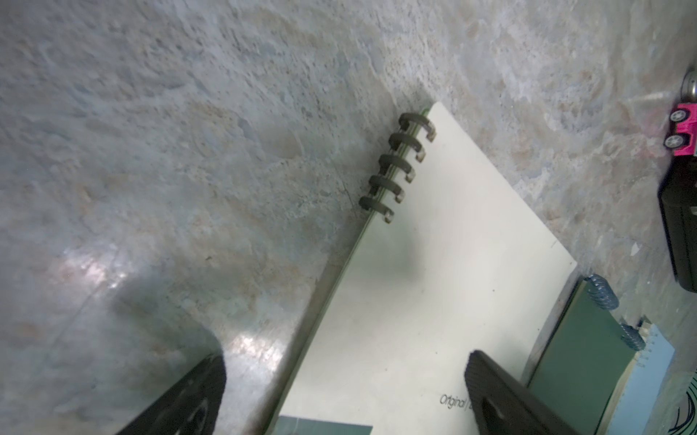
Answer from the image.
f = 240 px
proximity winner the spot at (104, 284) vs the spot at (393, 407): The spot at (104, 284).
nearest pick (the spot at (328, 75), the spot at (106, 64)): The spot at (106, 64).
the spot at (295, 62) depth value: 0.091 m.
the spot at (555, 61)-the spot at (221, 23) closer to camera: The spot at (221, 23).
